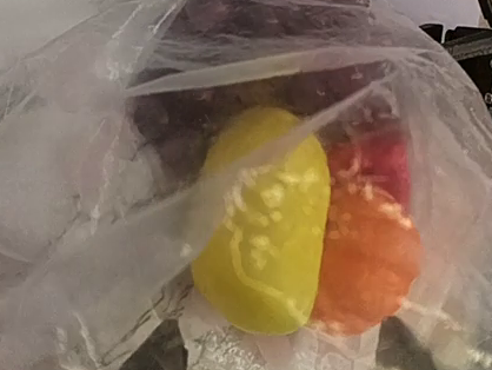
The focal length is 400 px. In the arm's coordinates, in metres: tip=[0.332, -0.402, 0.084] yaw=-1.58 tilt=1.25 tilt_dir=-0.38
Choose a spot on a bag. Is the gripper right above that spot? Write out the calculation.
Bag: pixel (241, 193)
Going straight down, the gripper lands at: (138, 348)
Offset right in the picture ≈ 0.012 m
Offset up in the picture ≈ 0.061 m
Picture right, in the arm's axes = (cos(yaw), sin(yaw)) = (cos(-1.58), sin(-1.58)) = (-0.009, -1.000)
Picture up, in the arm's axes = (-sin(yaw), cos(yaw)) = (1.000, -0.009)
Move = offset right × picture right + offset up × picture up = 0.012 × (-0.009, -1.000) + 0.061 × (1.000, -0.009) = (0.061, -0.013) m
New position = tip + move = (0.332, -0.402) + (0.061, -0.013) = (0.393, -0.415) m
Distance to move = √(0.061² + (-0.013)²) = 0.062 m
Lined up (within 0.02 m)? 0.062 ≥ 0.02, so no
